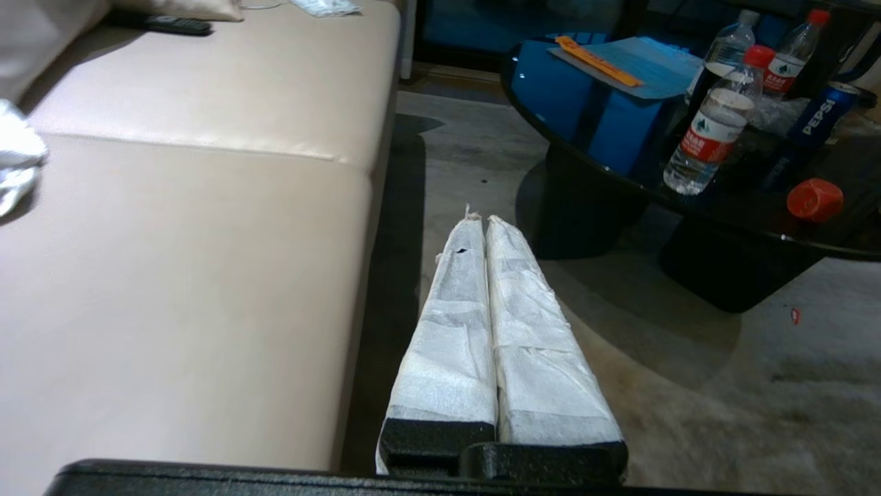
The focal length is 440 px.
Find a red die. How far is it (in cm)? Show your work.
Pixel: (815, 202)
Opposite edges: (809, 220), (821, 179)
Size in the image = √((821 - 809)² + (220 - 179)²) = 43 px
Physical size ≈ 6.4 cm
Distance from the camera = focal length · physical size / size in the image = 440 · 6.4 / 43 = 65.5 cm
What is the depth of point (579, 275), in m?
1.164
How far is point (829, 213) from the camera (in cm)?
68.3
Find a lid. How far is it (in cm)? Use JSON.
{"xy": [760, 56], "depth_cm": 57.4}
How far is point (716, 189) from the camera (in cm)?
72.9
